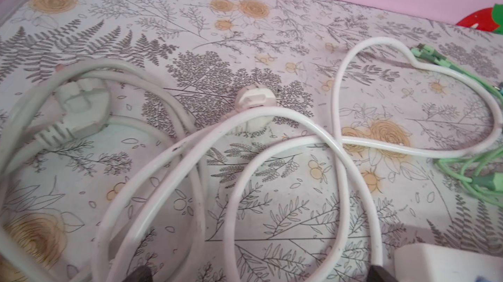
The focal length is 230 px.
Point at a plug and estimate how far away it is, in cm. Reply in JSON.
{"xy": [83, 96], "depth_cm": 16.8}
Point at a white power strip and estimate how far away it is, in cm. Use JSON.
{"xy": [440, 274], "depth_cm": 13.1}
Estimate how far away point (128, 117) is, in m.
0.18
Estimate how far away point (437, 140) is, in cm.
22.1
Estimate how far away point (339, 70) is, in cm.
22.7
